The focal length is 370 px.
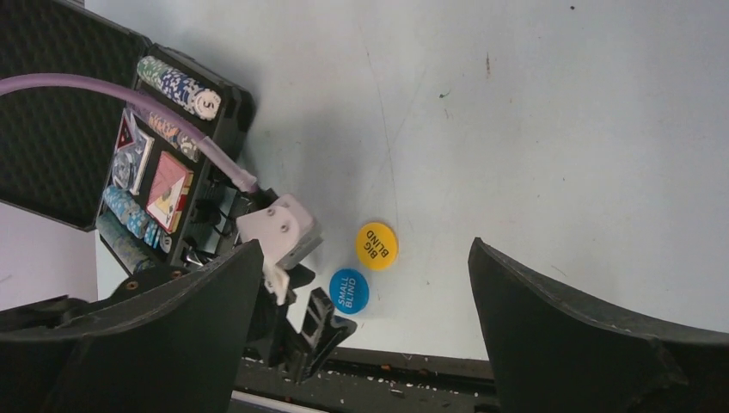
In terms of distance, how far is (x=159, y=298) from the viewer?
88mm

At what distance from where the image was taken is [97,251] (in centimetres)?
73.2

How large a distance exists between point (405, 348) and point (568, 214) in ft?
0.664

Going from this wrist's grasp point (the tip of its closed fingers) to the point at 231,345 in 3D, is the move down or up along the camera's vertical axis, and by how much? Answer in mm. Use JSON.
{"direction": "down", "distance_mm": 27}

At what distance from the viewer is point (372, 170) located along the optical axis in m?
0.399

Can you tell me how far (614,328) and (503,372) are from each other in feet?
0.177

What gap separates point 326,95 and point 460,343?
30.4cm

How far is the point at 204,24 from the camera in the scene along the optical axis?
55.4 cm

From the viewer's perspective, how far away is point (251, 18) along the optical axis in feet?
1.641

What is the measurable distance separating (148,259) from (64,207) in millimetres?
210

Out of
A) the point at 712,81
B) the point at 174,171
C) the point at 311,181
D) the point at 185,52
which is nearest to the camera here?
the point at 712,81

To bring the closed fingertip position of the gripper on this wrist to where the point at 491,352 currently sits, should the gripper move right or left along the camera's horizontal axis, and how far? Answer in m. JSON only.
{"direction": "right", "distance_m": 0.043}

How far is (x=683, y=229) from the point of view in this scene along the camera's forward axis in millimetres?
264

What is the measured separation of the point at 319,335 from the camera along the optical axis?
28.9 cm

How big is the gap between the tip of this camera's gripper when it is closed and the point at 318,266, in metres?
0.297

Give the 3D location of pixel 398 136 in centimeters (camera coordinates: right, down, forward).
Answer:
(3.2, -7.2, 38.3)

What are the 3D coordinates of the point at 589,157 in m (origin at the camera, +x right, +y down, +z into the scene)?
(0.177, -0.040, 0.294)

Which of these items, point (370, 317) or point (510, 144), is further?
point (370, 317)

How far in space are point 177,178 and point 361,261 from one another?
0.274 meters

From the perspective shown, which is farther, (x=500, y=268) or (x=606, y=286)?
(x=606, y=286)

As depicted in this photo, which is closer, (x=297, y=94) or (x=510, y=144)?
(x=510, y=144)

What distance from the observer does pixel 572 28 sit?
11.84 inches

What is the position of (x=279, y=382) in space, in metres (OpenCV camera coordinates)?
(-0.111, 0.222, 0.467)

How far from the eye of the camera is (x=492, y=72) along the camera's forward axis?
0.334 metres

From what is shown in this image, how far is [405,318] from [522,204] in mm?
161

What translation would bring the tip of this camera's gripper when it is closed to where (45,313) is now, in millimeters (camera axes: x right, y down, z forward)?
(-196, 49, 75)

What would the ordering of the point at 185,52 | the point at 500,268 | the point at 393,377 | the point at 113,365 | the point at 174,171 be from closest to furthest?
1. the point at 113,365
2. the point at 500,268
3. the point at 393,377
4. the point at 174,171
5. the point at 185,52
